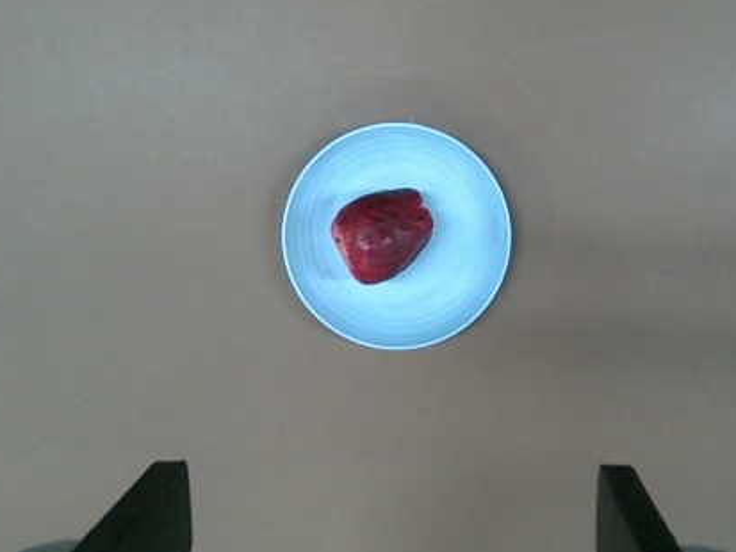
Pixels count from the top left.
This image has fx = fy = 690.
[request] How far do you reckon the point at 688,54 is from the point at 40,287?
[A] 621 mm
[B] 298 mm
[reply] [A]
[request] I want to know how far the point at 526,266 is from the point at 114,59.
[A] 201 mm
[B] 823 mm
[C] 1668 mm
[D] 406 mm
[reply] [D]
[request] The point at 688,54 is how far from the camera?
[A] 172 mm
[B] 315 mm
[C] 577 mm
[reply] [C]
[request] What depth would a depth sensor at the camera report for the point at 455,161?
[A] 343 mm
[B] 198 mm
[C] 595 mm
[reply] [C]
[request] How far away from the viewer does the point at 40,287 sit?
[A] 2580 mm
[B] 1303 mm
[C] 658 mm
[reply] [C]
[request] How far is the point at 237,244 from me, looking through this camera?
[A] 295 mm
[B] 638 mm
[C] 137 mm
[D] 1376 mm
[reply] [B]
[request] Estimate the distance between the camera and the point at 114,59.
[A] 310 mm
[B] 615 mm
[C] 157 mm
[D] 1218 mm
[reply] [B]
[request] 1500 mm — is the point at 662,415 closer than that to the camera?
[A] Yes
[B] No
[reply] [A]
